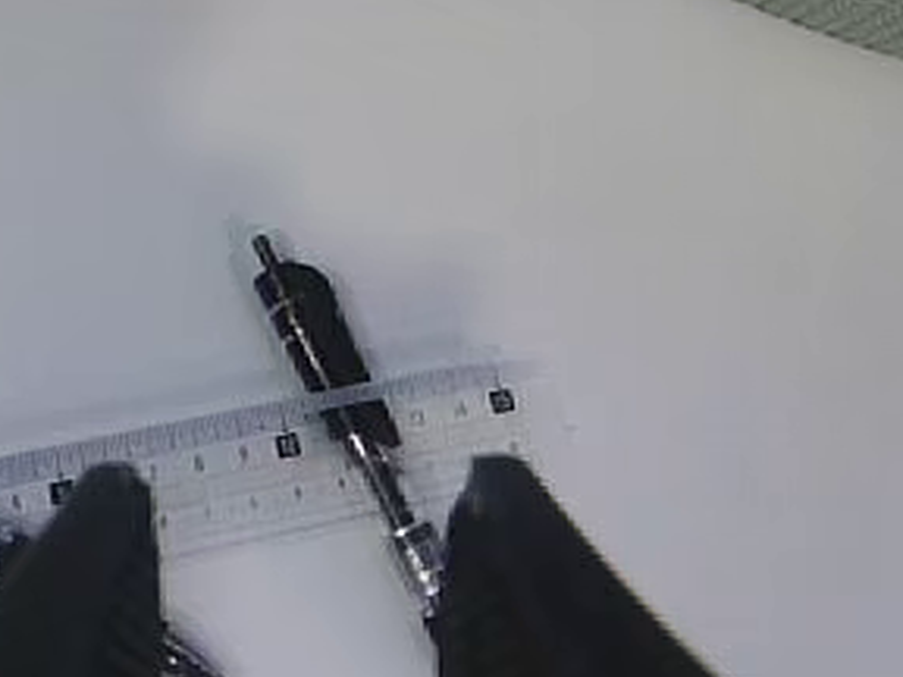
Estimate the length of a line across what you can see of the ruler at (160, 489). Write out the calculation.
Actual size ≈ 2.8 cm
Opposite edges: (149, 429), (173, 558)
Apparent size = √((173 - 149)² + (558 - 429)²) = 131 px
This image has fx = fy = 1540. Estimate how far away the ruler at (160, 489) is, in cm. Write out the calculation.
Depth = focal length × actual size / apparent size = 1540 × 2.8 / 131 = 32.9 cm
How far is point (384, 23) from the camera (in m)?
0.39
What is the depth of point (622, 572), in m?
0.35
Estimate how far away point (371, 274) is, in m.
0.36
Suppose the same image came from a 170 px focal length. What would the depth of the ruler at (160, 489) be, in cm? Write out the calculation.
Depth = focal length × actual size / apparent size = 170 × 2.8 / 131 = 3.6 cm
